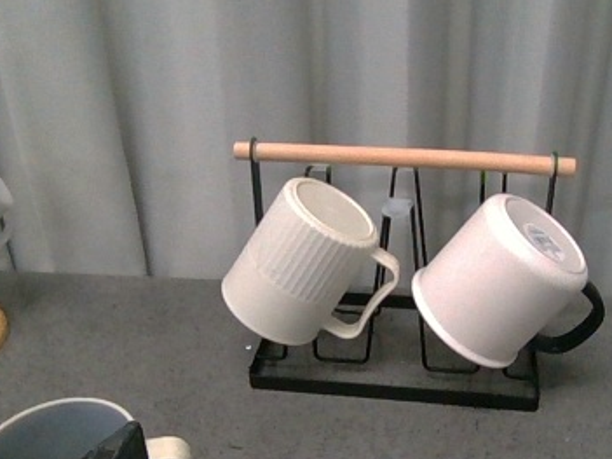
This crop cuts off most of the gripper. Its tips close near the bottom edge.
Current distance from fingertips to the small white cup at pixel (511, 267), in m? about 0.350m
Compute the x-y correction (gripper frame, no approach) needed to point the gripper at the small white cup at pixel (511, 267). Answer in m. right by 0.082m; down by 0.141m
